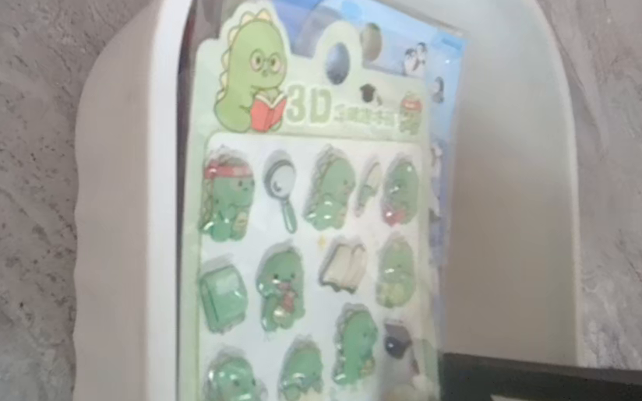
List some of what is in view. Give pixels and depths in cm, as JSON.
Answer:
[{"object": "green dinosaur sheet", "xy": [300, 276], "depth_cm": 12.9}]

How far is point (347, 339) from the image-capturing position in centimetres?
14.2

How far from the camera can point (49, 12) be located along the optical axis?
5.08 inches

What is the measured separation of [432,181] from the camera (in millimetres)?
163

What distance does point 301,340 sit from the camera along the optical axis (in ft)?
0.425

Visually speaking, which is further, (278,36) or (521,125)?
(521,125)

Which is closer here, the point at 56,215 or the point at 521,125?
the point at 56,215

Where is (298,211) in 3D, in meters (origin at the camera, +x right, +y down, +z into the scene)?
(-0.007, 0.002, 0.128)

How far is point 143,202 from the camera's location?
78mm

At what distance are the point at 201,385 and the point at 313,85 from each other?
69mm

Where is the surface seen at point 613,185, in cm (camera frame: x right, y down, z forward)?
(17.8, -1.0, 41.5)

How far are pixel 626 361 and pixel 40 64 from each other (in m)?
0.421

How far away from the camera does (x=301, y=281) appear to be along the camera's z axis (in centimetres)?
13.0

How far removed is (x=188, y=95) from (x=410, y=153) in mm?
72

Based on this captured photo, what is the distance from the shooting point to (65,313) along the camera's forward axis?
133 mm

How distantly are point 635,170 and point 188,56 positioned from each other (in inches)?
16.22

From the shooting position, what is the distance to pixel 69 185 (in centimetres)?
13.4
